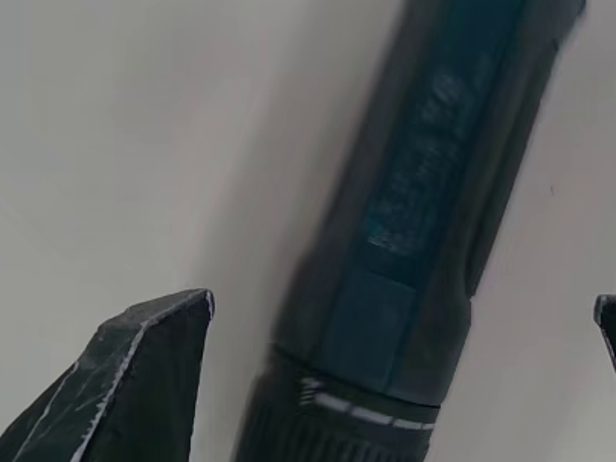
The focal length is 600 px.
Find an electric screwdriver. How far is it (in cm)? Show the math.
Position in the image: (372, 322)
Edge pixels: (341, 176), (497, 231)
Span in pixels = √((497 - 341)² + (231 - 176)²) = 165 px
Physical span ≈ 2.9 cm
Depth = focal length · physical span / span in pixels = 600 · 2.9 / 165 = 10.5 cm
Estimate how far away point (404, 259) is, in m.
0.097
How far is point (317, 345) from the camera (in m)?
0.096
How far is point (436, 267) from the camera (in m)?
0.097
